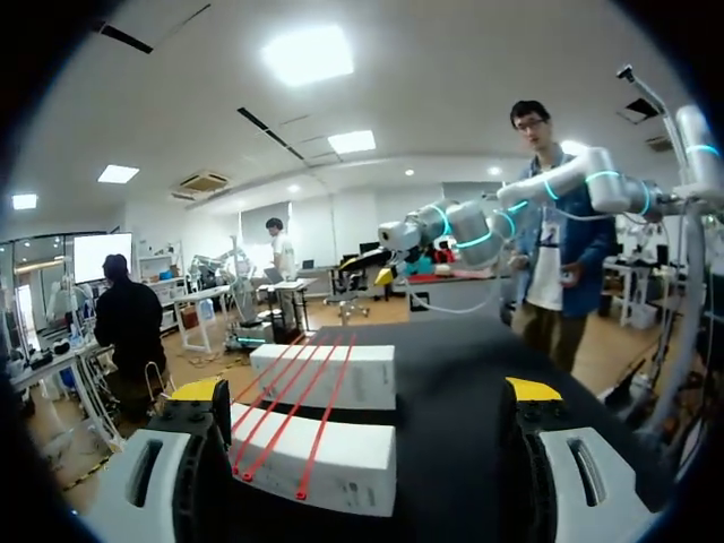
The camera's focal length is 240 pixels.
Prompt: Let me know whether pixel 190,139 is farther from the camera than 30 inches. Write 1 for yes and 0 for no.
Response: 1

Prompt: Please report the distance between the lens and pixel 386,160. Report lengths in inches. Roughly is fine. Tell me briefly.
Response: Relative to the camera, pixel 386,160 sits at a depth of 139 inches.

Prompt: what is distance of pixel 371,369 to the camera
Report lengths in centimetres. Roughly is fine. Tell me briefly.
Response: Pixel 371,369 sits 38 centimetres from the camera.

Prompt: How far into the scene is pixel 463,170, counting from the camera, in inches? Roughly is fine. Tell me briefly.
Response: The z-distance from the camera to pixel 463,170 is 156 inches.

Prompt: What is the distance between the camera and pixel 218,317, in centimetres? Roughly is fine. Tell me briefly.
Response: The distance between the lens and pixel 218,317 is 428 centimetres.

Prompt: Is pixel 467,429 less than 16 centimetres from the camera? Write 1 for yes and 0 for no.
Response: 0

